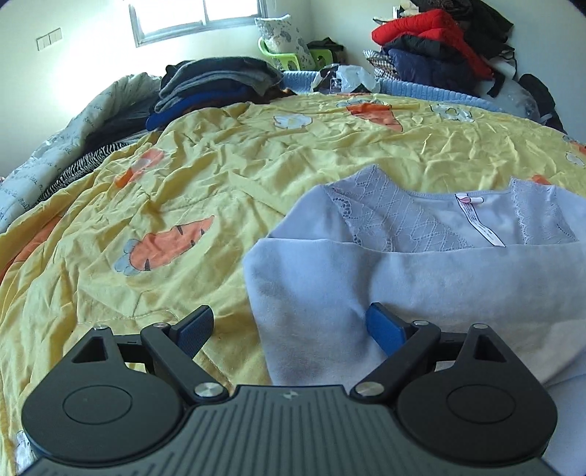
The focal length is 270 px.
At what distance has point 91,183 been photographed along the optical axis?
392 mm

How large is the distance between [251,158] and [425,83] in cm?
121.6

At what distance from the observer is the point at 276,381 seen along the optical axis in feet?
0.39

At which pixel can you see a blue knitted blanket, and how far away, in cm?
(421, 90), 57.5 cm

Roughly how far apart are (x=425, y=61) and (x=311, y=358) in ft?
4.79

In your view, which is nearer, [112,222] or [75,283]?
[75,283]

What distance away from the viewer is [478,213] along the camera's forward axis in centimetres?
19.8

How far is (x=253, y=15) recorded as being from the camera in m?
1.66

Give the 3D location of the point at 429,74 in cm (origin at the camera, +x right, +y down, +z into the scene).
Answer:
(67.9, -82.8, 102.0)

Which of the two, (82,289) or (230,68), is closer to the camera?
(82,289)

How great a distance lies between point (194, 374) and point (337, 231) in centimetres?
13.7

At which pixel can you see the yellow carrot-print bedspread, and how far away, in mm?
(220, 176), 283 mm

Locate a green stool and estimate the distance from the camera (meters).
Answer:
[289,59], 1.587 meters

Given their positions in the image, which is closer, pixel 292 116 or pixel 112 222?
pixel 112 222

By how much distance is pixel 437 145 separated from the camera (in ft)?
1.01

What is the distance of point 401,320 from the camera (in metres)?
0.11

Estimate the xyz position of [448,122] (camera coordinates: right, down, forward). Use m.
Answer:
(0.276, -0.211, 0.384)

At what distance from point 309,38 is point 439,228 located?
2.76m

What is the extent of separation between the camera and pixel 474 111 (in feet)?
1.46

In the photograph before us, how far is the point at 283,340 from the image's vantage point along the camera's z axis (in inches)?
5.33
